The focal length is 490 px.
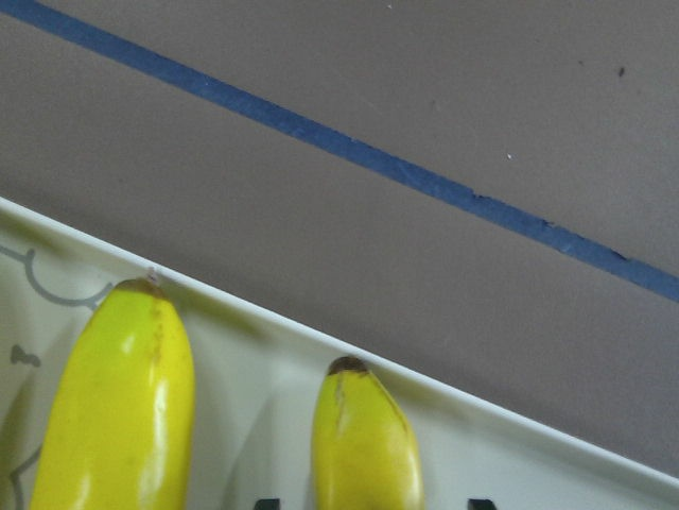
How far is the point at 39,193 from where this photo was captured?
0.581 ft

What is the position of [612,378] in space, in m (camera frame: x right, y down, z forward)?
(0.103, 0.046, 0.187)

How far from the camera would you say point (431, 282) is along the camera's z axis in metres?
0.187

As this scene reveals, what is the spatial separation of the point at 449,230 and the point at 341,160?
0.050 m

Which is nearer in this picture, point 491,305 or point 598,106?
point 491,305

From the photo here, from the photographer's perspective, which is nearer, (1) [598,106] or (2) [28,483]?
(2) [28,483]

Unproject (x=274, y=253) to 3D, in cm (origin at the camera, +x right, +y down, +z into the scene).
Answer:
(-2.4, -0.2, 18.2)

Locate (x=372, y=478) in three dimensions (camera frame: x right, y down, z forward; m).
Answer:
(0.009, 0.061, 0.138)

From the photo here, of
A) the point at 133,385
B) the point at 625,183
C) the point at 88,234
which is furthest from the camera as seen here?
the point at 625,183

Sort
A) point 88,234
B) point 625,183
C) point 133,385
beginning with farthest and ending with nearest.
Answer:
point 625,183
point 88,234
point 133,385

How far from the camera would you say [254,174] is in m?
0.188

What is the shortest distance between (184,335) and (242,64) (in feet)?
0.363

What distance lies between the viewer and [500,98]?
0.679ft

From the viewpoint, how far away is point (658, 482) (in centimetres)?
17.1

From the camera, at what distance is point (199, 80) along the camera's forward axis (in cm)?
19.4

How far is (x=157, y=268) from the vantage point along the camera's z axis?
0.556ft

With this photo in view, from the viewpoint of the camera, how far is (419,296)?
18.5 centimetres

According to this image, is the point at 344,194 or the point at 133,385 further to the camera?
the point at 344,194

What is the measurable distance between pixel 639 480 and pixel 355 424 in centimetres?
11.0

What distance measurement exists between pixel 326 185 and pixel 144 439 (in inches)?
4.21

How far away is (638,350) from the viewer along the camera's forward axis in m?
0.190

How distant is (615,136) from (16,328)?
24.2cm
